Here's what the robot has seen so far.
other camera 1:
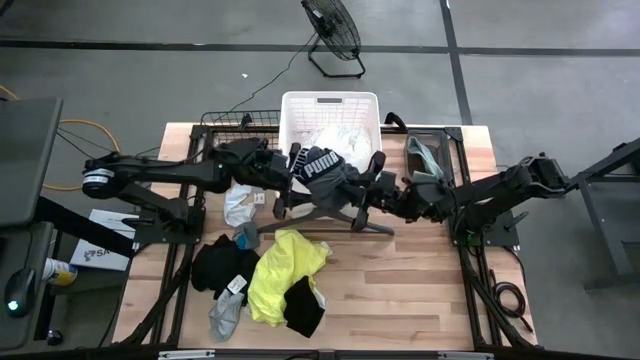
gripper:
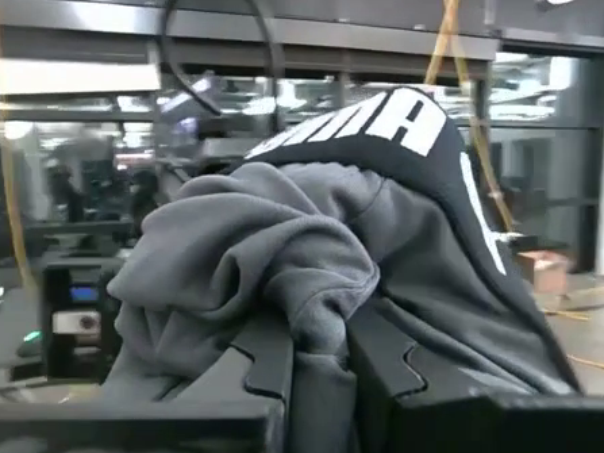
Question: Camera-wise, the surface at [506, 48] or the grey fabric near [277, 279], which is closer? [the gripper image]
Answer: the grey fabric near [277, 279]

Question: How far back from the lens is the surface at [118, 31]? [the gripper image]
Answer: 9.9 ft

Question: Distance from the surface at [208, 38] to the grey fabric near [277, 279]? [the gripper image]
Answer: 11.7 ft

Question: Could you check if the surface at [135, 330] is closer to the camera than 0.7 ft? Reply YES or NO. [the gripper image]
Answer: YES

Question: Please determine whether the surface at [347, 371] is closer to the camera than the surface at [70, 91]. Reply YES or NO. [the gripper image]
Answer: YES

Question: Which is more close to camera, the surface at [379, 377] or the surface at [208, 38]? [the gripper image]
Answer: the surface at [379, 377]

